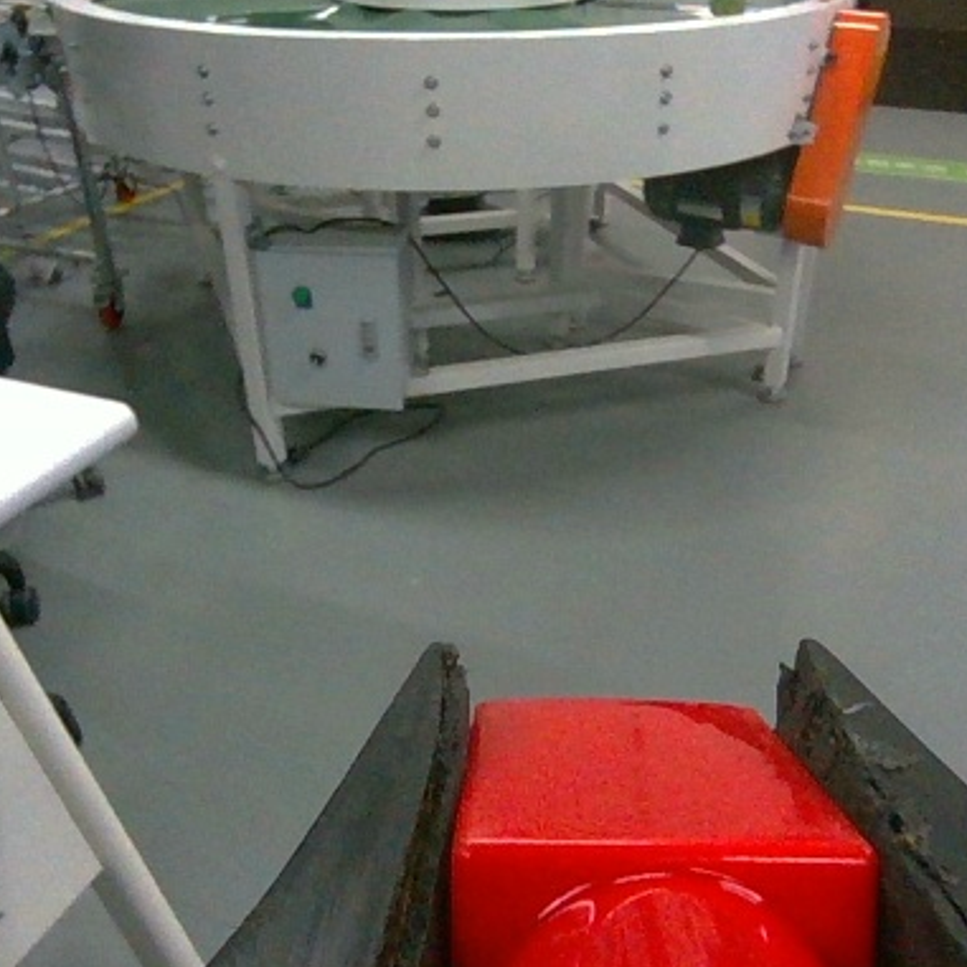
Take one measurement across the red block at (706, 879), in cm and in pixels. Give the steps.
Real size ~ 3.1 cm
Edge pixels: (453, 879), (874, 879)
Size in the image = 874 - 453 = 421 px
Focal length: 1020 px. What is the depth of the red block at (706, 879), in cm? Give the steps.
Distance from the camera = focal length * real size / size in the image = 1020 * 3.1 / 421 = 7.5 cm
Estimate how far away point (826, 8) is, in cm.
185.1
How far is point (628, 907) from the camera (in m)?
0.070
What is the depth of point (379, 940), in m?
0.067
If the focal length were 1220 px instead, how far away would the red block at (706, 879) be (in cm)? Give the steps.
Distance from the camera = focal length * real size / size in the image = 1220 * 3.1 / 421 = 9.0 cm
